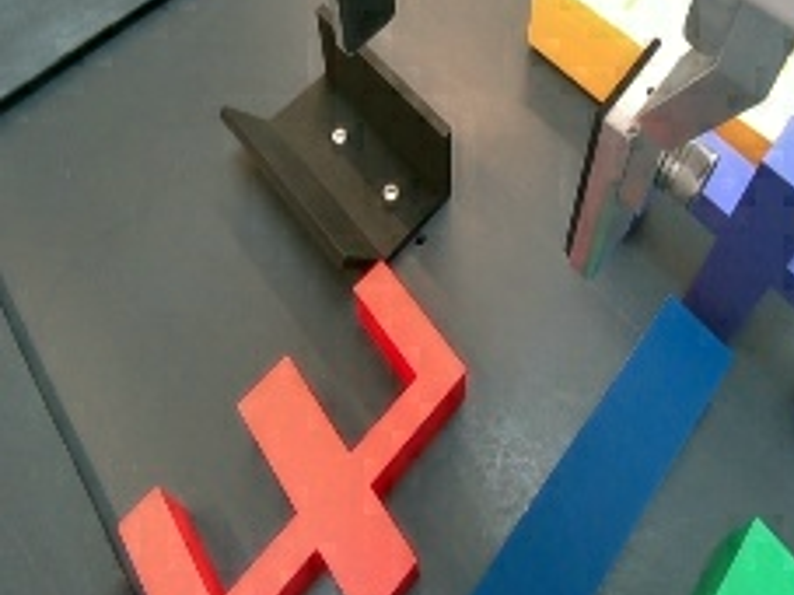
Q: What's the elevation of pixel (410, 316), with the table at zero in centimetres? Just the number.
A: 3.0
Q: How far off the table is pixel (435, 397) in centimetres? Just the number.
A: 3.0
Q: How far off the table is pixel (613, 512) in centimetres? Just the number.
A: 3.7
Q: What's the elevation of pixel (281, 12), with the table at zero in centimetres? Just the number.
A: 0.0
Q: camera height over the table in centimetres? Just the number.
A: 28.6
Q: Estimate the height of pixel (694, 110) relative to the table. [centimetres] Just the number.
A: 21.2
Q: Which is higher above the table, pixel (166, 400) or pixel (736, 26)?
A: pixel (736, 26)
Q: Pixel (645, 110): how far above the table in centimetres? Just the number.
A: 20.6
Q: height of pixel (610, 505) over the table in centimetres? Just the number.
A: 3.7
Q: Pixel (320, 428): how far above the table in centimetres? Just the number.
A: 3.0
